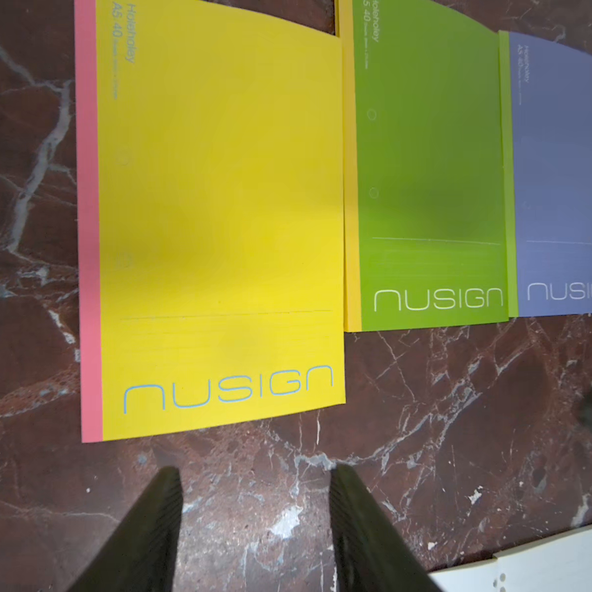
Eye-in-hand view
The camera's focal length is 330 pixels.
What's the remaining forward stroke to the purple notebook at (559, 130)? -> around 245 mm
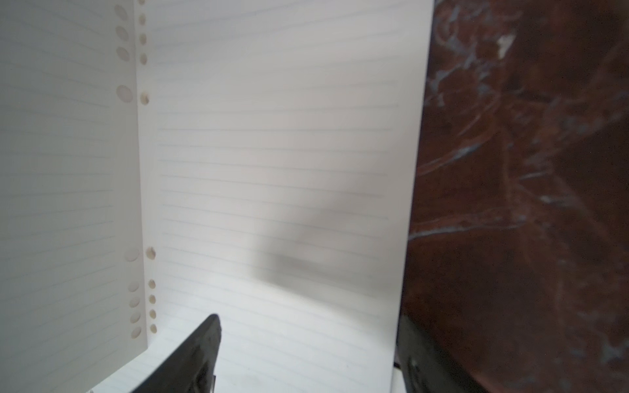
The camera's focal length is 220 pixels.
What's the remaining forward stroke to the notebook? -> around 49 mm
